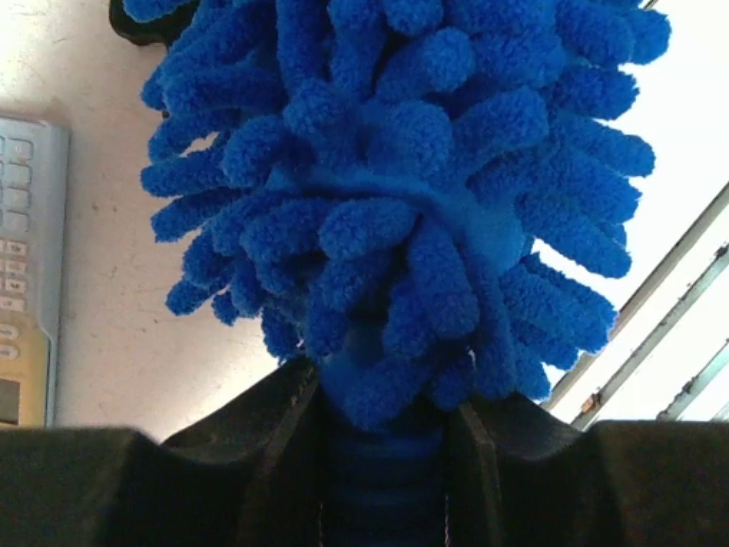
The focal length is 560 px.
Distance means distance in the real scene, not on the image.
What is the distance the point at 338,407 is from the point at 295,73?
0.193 feet

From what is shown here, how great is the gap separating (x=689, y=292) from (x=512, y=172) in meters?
0.188

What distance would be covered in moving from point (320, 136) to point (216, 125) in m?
0.026

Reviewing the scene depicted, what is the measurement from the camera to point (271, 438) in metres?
0.077

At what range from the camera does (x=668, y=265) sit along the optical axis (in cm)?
24.0

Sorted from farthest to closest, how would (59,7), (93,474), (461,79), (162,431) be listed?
(162,431), (59,7), (461,79), (93,474)

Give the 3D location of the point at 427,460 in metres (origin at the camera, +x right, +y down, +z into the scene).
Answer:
(0.011, 0.034, 0.101)

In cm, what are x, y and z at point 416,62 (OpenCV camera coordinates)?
(0.8, -3.3, 8.8)

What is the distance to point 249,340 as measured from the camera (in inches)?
10.58

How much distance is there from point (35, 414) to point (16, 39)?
174 mm

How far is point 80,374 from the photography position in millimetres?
283

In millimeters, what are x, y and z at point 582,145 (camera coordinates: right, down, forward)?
(40, -23, 101)

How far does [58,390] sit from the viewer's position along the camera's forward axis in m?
0.286

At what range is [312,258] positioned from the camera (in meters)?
0.102

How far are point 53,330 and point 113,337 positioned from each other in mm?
27

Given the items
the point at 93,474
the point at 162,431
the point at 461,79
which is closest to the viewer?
the point at 93,474

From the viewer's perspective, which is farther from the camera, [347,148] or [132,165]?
[132,165]

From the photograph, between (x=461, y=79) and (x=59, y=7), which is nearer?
(x=461, y=79)

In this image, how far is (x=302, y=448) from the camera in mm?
85

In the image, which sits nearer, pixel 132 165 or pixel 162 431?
pixel 132 165

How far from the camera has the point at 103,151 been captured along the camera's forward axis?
26.0 cm

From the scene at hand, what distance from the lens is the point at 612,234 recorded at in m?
0.109

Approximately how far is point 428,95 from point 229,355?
0.676ft
